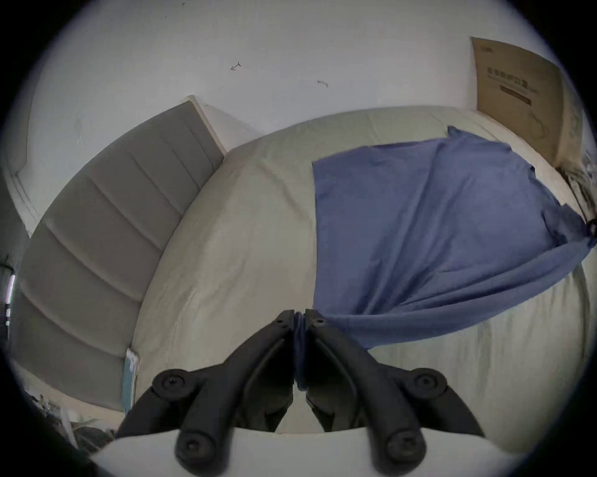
Work out how far point <214, 121> is from point <414, 185>. I need it in centimeters. approx. 92.7 cm
Of the two, point <343, 151> and point <228, 279>, which is closest to the camera? point <228, 279>
depth of point <225, 202>
I need it in centimeters. approx. 44.5 cm
which is deeper point <300, 261> or point <214, 121> point <214, 121>
distance from camera to point <251, 282>? I need it in centimeters. approx. 25.6 cm
Point <251, 282> to point <228, 279>, how far? I need it in centimeters. approx. 5.0 cm
What is the true 3D distance from point <300, 261> to point <225, 202>? I need it in centimeters. approx. 30.7 cm
